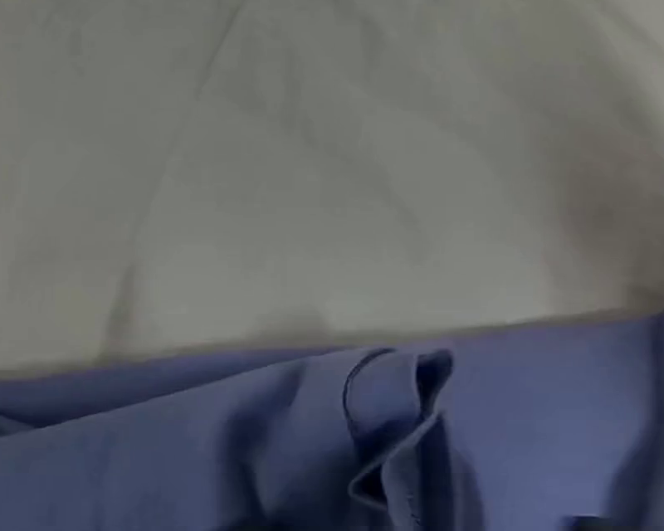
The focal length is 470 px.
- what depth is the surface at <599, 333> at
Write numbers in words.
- Sixteen centimetres
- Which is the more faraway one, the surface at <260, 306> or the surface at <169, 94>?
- The surface at <169, 94>
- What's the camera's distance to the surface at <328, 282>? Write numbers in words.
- Seventeen centimetres
